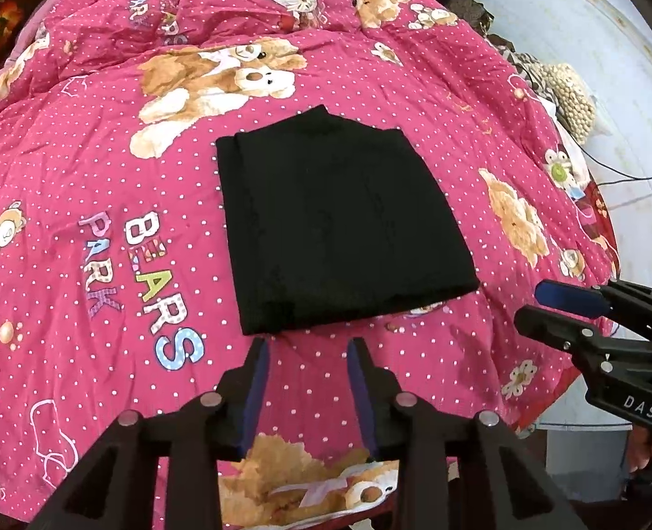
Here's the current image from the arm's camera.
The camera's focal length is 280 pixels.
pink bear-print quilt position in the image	[82, 163]
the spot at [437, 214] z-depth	0.275 meters
